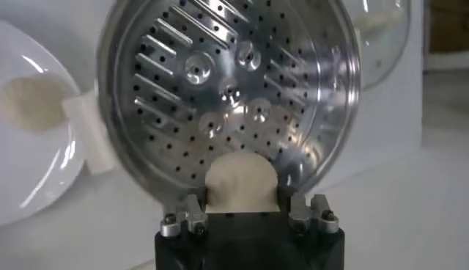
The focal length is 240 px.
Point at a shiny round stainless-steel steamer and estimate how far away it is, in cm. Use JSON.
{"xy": [229, 76], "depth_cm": 31.7}
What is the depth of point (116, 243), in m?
0.466
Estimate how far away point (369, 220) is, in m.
0.633
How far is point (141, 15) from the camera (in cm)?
26.1
